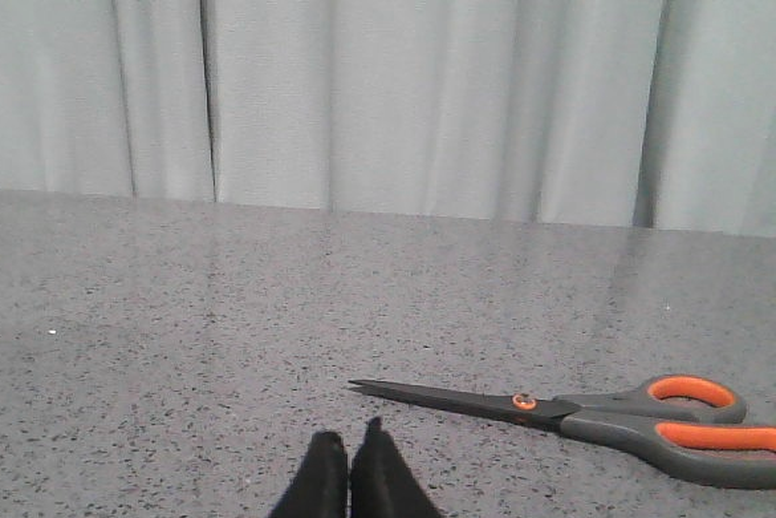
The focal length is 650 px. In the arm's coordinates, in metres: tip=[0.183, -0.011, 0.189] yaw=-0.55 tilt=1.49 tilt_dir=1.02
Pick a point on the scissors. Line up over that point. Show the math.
Scissors: pixel (677, 421)
Where the gripper would land: below the picture
Gap right in the picture ≈ 0.153 m
Gap up in the picture ≈ 0.148 m
Picture right, in the arm's axes = (cos(yaw), sin(yaw)) = (cos(-0.55), sin(-0.55)) = (0.853, -0.523)
Picture up, in the arm's axes = (-sin(yaw), cos(yaw)) = (0.523, 0.853)
Move = gap right * picture right + gap up * picture up = 0.153 * (0.853, -0.523) + 0.148 * (0.523, 0.853) = (0.208, 0.046) m
New position = tip + move = (0.183, -0.011) + (0.208, 0.046) = (0.391, 0.035) m
Distance to move = sqrt(0.208^2 + 0.046^2) = 0.213 m
Lined up to begin with (within 0.02 m)? 0.213 >= 0.02, so no
